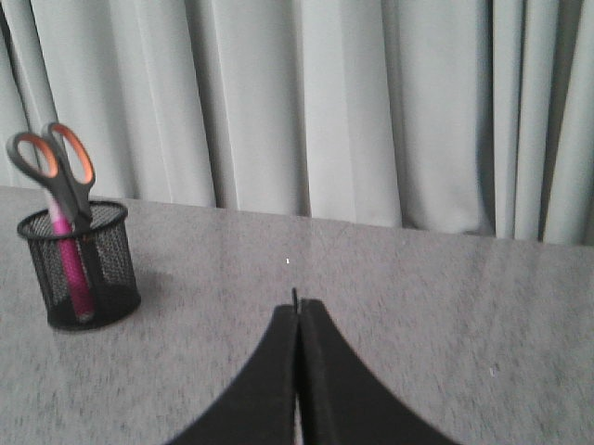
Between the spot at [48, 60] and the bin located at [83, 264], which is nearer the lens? The bin located at [83, 264].
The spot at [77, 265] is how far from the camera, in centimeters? Approx. 40.1 centimeters.
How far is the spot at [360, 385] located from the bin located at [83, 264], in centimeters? Approx. 38.5 centimeters.
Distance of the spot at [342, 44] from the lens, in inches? Approx. 21.9 inches.
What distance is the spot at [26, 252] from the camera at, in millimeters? Approx. 573 millimeters.
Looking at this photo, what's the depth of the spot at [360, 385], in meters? Approx. 0.076 meters.
